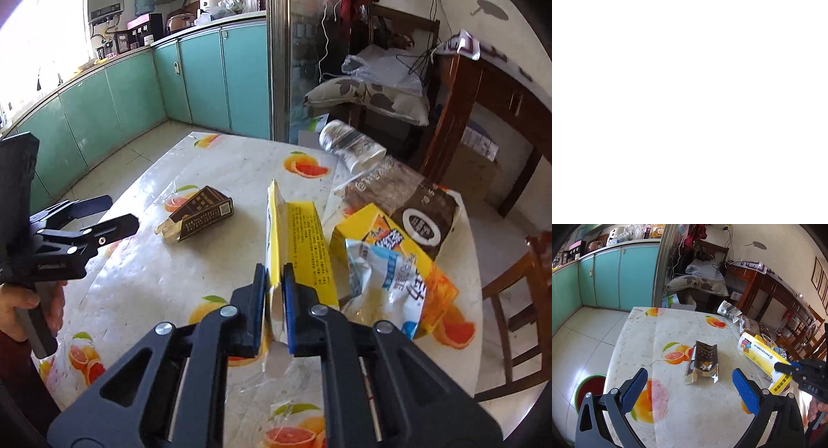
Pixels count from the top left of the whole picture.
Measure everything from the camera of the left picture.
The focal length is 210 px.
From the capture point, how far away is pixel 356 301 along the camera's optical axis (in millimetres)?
136

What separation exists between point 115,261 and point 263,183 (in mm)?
223

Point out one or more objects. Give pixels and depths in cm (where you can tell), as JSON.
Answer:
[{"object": "blue-white pouch", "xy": [390, 279], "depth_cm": 13.4}, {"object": "orange carton", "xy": [366, 228], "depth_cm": 18.6}, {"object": "wooden chair", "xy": [518, 293]}]

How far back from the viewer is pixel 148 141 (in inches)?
54.10

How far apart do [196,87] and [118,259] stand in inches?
52.90

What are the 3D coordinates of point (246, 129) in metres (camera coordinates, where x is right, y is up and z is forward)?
(-0.165, 0.510, 1.174)

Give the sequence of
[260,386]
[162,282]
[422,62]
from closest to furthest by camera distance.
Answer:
[260,386], [162,282], [422,62]

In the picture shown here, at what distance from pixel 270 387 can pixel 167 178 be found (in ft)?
1.025

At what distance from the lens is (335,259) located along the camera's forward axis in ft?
0.681

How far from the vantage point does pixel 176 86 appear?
124.4cm

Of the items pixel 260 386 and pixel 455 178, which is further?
pixel 455 178

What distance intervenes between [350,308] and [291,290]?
0.074 metres

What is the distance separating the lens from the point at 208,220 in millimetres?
225

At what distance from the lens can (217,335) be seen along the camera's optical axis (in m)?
0.061

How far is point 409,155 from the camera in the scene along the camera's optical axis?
1013 mm

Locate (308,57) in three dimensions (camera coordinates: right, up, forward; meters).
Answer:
(0.132, 0.628, 0.662)

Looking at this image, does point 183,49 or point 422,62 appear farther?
point 183,49

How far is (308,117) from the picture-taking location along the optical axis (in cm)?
87.8
